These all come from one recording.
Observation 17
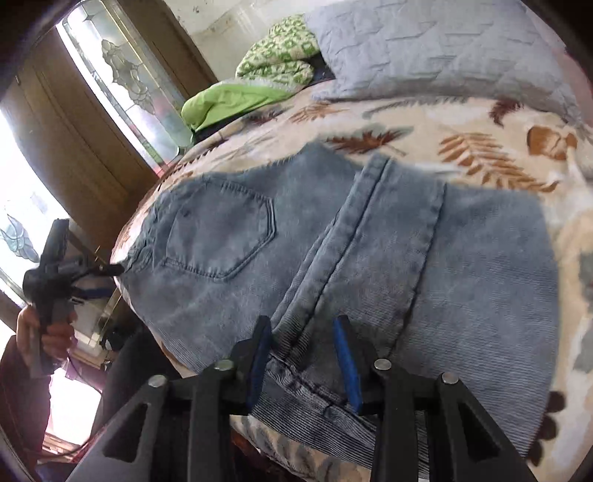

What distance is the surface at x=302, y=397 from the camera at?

0.109 m

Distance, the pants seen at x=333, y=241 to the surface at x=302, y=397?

0.097 m

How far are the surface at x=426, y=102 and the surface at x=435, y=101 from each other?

0.022 m

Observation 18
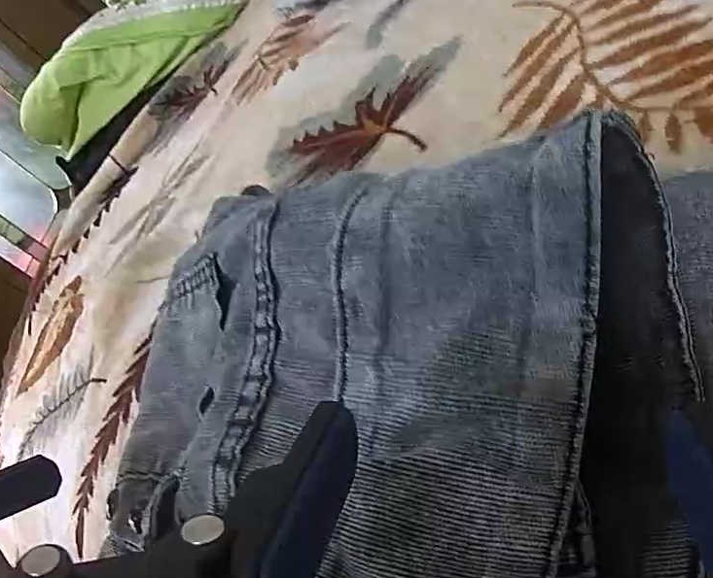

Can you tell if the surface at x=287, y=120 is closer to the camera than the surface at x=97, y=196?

yes

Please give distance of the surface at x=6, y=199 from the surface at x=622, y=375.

1.235 m

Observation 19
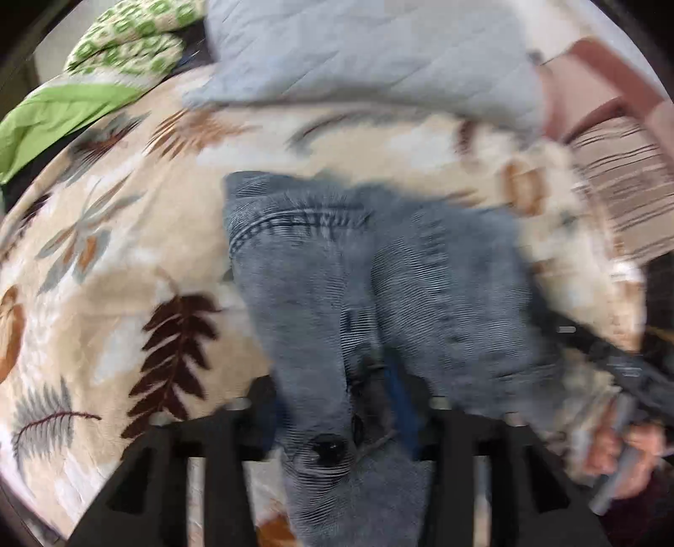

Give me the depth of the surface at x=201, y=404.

0.140 m

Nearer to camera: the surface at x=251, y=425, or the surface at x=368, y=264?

the surface at x=251, y=425

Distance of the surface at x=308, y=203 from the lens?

0.138 m

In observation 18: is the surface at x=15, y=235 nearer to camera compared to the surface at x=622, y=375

no

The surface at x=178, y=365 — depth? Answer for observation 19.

0.147 m

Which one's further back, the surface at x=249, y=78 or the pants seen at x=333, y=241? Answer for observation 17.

the surface at x=249, y=78

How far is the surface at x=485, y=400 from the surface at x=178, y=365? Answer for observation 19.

0.200 m

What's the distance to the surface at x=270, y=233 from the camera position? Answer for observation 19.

0.129 m

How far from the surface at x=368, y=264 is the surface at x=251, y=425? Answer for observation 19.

0.103 m

